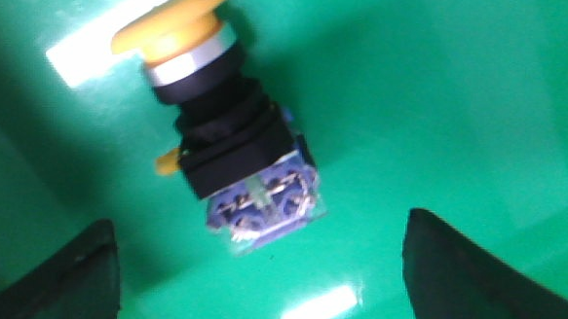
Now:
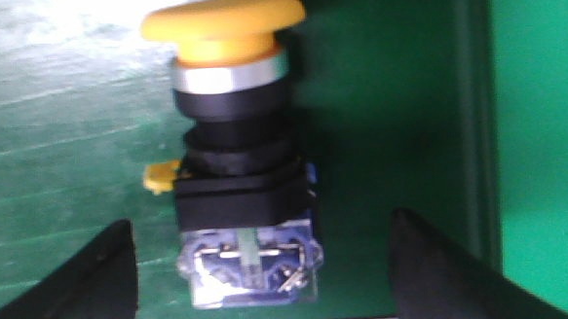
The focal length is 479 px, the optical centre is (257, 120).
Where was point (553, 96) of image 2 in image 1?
[164, 127]
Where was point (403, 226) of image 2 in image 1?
on the gripper
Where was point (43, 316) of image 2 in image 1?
on the gripper
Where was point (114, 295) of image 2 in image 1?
on the gripper
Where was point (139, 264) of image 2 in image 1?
on the gripper
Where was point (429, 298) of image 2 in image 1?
on the gripper
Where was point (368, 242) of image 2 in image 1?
on the gripper
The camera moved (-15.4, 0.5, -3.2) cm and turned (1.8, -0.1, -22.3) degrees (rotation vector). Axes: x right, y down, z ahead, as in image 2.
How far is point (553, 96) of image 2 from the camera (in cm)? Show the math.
In image 1: (164, 127)
Lens distortion: small
With the camera's turn undone = (164, 127) rotated by (-1.8, 0.1, 22.3) degrees = (166, 106)
Parallax in x = 166 − 553 = -387 px
Pixels from centre = 166 − 257 = -91 px
Depth = (focal length × move right − pixels from centre × move ahead) / parallax = (479 × (-15.4) − (-91) × (-3.2)) / (-387) = (-7376.6 − 291.2) / (-387) = -7667.8 / (-387) = 19.8 cm
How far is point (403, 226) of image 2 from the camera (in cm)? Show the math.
In image 1: it moves with the camera, so can't triangulate
Estimated depth ≈ 10.2 cm
